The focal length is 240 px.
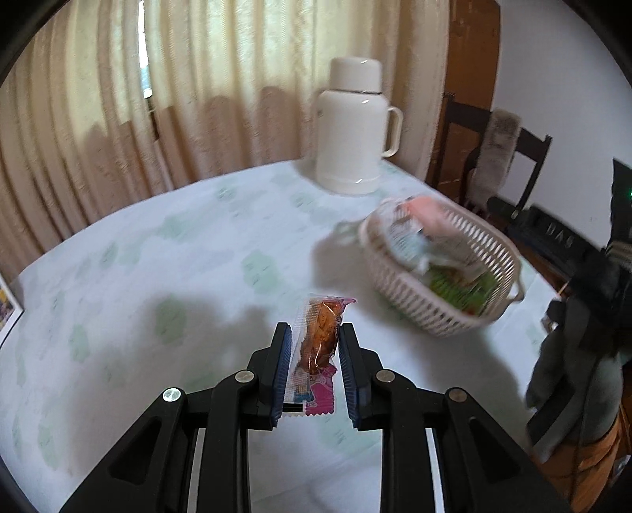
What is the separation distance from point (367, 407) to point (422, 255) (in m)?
0.156

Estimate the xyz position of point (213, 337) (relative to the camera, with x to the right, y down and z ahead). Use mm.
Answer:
(-101, 70, 222)

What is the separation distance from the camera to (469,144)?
155.4 cm

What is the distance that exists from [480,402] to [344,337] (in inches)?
7.40

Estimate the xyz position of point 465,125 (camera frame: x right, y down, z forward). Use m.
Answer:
(0.520, -0.493, 0.612)

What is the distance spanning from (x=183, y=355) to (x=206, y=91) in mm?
832

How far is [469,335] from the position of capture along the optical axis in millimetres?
221

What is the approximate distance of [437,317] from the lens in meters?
0.179

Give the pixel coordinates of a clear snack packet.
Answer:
[318,347]

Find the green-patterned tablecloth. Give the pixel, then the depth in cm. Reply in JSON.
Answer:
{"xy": [158, 276], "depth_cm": 27.3}

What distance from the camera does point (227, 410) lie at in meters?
0.061

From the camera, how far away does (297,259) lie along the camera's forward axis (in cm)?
29.9

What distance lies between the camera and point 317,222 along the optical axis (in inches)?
13.96

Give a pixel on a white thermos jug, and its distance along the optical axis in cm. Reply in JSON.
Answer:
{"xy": [354, 130], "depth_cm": 33.7}

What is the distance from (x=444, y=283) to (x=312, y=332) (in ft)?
0.498

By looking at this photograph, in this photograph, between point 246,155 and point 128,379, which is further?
point 246,155

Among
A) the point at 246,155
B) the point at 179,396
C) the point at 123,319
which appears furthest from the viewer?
the point at 246,155

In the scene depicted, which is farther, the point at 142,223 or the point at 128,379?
the point at 142,223

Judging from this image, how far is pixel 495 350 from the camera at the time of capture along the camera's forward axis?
0.670 ft

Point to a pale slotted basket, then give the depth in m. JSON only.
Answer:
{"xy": [431, 306], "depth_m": 0.177}

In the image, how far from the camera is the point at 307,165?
47.9 cm
